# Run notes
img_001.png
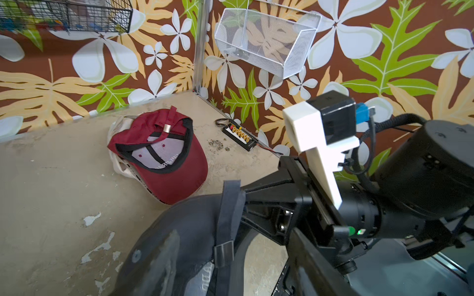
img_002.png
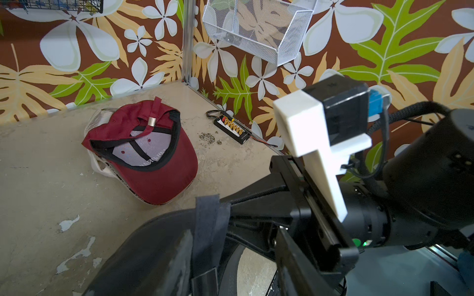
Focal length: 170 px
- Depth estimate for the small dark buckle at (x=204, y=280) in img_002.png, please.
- 11.7 cm
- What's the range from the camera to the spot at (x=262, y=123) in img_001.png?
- 73.3 cm
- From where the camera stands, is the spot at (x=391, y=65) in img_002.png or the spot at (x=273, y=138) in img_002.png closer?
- The spot at (x=391, y=65) in img_002.png
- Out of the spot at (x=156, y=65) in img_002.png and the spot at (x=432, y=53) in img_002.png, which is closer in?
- The spot at (x=432, y=53) in img_002.png
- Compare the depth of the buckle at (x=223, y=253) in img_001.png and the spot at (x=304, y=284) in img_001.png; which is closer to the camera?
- The spot at (x=304, y=284) in img_001.png
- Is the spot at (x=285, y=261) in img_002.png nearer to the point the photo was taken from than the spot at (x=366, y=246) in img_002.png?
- Yes
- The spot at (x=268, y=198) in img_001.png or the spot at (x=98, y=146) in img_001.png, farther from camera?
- The spot at (x=98, y=146) in img_001.png
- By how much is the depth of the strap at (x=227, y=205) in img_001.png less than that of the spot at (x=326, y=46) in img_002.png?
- 30.1 cm
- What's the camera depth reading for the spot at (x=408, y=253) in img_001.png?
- 50.5 cm
